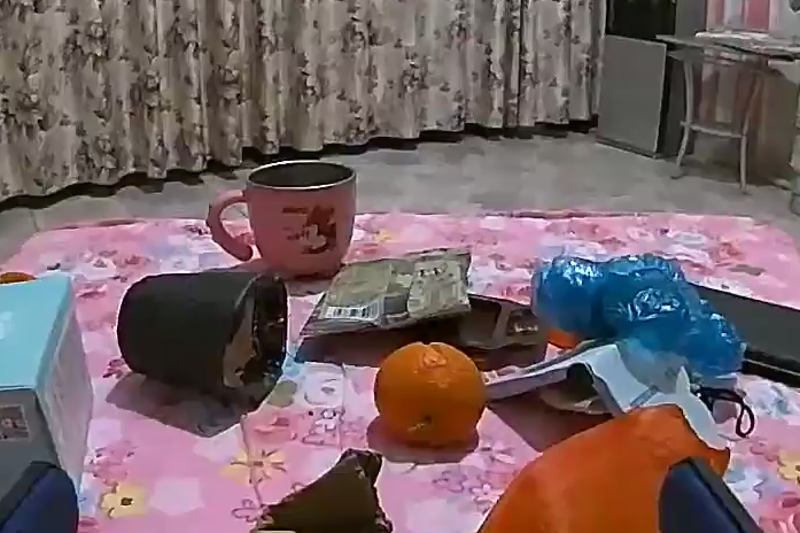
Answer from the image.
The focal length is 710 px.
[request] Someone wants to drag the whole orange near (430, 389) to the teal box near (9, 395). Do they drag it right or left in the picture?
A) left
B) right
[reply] A)
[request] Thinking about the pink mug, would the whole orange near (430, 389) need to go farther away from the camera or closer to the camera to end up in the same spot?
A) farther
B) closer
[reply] A)
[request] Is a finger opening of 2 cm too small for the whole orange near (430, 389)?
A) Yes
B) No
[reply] A)
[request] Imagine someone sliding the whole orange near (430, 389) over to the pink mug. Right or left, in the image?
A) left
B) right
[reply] A)
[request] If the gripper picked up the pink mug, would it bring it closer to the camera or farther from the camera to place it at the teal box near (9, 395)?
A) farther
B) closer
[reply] B)
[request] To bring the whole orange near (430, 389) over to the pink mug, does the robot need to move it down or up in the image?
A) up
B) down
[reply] A)
